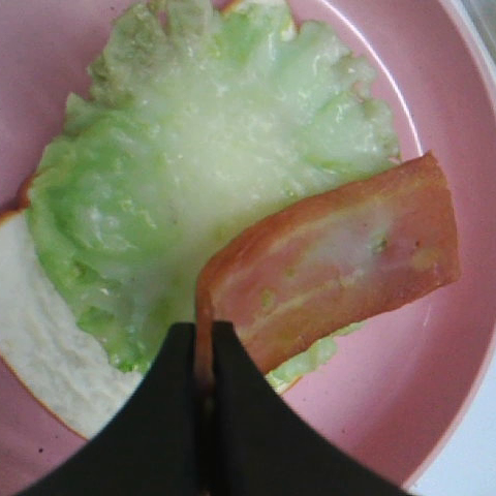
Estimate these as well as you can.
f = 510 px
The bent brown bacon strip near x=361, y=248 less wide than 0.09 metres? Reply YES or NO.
YES
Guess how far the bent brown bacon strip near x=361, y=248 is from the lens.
Maybe 15.3 centimetres.
